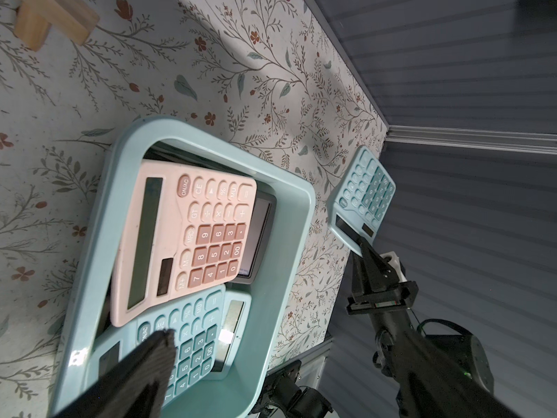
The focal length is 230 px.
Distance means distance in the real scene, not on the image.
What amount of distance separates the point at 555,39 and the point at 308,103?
374mm

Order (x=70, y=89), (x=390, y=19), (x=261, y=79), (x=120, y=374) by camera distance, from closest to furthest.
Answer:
(x=120, y=374) < (x=70, y=89) < (x=261, y=79) < (x=390, y=19)

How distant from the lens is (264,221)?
306 mm

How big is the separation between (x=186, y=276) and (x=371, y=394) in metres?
0.811

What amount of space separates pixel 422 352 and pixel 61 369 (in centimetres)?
19.3

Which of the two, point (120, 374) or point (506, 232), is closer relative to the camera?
point (120, 374)

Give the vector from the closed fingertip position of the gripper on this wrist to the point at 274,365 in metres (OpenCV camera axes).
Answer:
(-0.011, 0.318, 0.496)

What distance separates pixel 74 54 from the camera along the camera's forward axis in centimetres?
21.2

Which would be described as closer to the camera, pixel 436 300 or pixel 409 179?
pixel 436 300

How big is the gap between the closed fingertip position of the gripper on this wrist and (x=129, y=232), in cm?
12.3

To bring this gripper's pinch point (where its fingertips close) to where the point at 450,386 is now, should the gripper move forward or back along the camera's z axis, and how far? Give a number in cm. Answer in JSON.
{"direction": "back", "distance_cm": 3.0}

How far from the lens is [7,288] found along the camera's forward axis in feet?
0.711

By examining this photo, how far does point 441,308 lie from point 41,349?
2.735 feet

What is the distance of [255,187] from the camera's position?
0.273 metres

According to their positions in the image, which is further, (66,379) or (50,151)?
(50,151)

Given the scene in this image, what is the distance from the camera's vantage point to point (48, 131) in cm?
21.1

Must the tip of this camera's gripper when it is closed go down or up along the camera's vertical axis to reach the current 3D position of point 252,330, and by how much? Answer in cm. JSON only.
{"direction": "down", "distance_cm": 10.2}

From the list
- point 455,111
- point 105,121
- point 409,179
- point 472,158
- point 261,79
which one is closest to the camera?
point 105,121

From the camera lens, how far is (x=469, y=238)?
64.8 cm

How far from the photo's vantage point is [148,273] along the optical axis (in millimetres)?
190

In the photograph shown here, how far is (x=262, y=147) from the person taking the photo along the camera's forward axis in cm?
39.6

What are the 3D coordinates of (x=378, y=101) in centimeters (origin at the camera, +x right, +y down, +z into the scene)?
(29.3, -29.4, 68.2)

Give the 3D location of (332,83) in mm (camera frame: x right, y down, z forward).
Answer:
(112, -245, 488)

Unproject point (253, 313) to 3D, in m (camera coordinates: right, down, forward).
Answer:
(-0.033, 0.132, 0.317)

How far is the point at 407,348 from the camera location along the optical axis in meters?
0.086

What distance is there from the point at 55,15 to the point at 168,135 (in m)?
0.093

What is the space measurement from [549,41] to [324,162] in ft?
1.262
